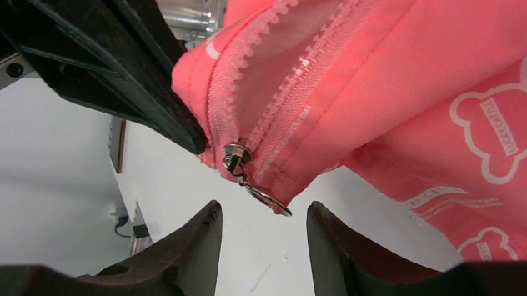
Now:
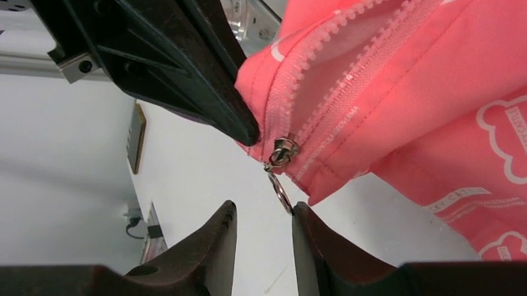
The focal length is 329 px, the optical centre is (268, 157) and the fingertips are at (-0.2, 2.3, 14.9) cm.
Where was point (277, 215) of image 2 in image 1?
[261, 216]
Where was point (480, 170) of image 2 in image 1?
[456, 168]
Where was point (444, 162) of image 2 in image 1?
[415, 159]
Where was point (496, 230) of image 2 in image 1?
[475, 226]
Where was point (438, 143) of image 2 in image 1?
[408, 139]
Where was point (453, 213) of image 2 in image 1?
[429, 209]
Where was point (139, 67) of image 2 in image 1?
[77, 69]
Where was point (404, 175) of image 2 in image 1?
[378, 171]
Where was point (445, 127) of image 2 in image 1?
[414, 121]
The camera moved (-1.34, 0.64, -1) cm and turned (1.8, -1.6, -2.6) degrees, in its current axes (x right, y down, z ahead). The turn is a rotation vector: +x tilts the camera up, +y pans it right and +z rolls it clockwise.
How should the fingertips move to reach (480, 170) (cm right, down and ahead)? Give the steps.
Same point in image 1: (456, 168)
Lens distortion: small
With the camera's turn undone = (456, 168) rotated by (-1.8, 1.6, 2.6) degrees = (468, 188)
Shift in y = 188 - 170 = 18 px
Pixels from centre = 188 - 157 = 31 px
Depth = (focal length × move down - pixels from centre × move ahead) / shift = (329 × 0.64 - 31 × (-1)) / 18 = (210.56 - (-31)) / 18 = 241.56 / 18 = 13.4 cm
Right of the camera ≈ 8.8 cm
Down from the camera ≈ 0.5 cm
From the fingertips = (right, down, depth) - fingertips = (8.8, 0.5, 13.4) - (-0.2, 2.3, 14.9) = (9.0, -1.8, -1.5) cm
Would closing now pinch that exact spot? no
